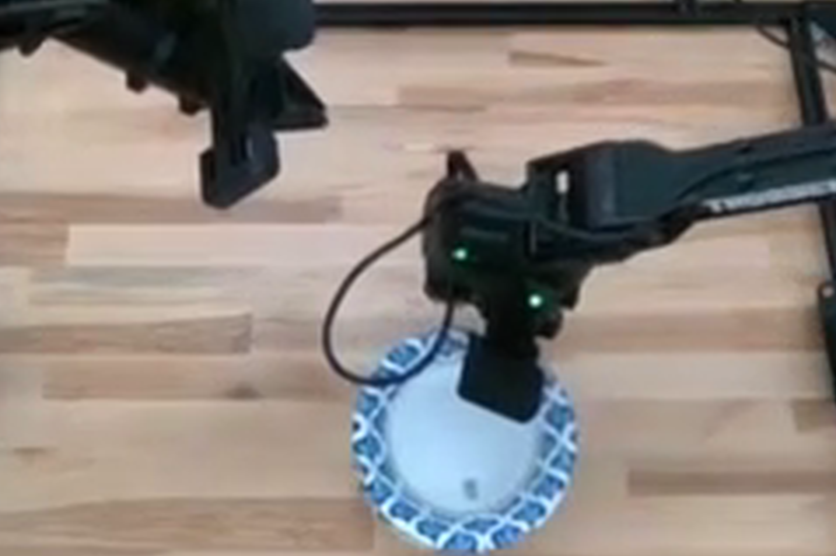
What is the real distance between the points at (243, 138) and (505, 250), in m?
0.230
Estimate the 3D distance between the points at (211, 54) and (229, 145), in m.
0.055
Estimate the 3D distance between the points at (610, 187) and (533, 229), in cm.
6.6
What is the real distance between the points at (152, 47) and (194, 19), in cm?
3.2
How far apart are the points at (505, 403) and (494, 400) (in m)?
0.008
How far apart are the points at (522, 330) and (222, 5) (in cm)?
36.4
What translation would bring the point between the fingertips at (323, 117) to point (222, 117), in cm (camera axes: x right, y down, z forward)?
-5.9, 0.4, -8.4
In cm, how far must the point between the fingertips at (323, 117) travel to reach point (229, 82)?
10.3
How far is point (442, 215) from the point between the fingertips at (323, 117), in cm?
11.1
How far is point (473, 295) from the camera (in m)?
0.848
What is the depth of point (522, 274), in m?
0.835
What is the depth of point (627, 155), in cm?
74.5
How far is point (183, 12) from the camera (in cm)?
65.9
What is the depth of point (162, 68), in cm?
66.1
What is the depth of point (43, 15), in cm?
58.3
